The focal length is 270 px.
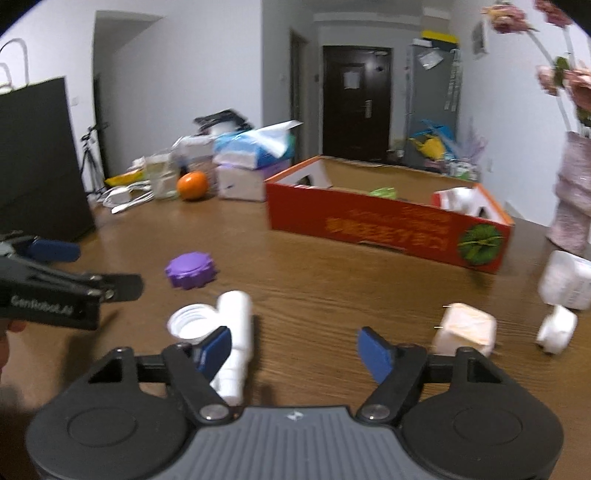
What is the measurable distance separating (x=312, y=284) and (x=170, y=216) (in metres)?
0.319

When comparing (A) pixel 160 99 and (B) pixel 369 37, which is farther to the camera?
(B) pixel 369 37

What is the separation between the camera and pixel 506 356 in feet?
0.606

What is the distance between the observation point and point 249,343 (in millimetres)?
194

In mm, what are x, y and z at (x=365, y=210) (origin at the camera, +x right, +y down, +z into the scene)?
(84, -68, 322)

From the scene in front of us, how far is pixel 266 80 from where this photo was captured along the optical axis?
2.389 meters

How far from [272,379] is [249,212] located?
0.323 metres

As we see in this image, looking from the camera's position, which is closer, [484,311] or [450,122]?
[484,311]

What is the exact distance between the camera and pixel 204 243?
1.194ft

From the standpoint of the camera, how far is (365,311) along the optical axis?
0.247 m

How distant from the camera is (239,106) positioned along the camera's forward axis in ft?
8.112

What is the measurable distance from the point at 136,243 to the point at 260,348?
11.36 inches

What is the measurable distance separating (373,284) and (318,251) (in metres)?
0.089

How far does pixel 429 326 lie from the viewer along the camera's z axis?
22.6cm

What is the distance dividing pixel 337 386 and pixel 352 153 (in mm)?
4833

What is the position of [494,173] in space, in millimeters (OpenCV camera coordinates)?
(1264, -598, 1352)

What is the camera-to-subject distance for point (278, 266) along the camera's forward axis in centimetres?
31.4

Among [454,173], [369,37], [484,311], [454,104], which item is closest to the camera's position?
[484,311]

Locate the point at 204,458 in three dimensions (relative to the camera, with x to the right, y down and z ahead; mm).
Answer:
(-17, 36, 40)

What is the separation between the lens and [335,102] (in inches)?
159.39

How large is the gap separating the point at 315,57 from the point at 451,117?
8.494 ft

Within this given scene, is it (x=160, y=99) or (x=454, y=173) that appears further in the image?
(x=160, y=99)

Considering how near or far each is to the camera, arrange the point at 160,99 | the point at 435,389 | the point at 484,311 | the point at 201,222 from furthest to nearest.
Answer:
the point at 160,99
the point at 201,222
the point at 484,311
the point at 435,389
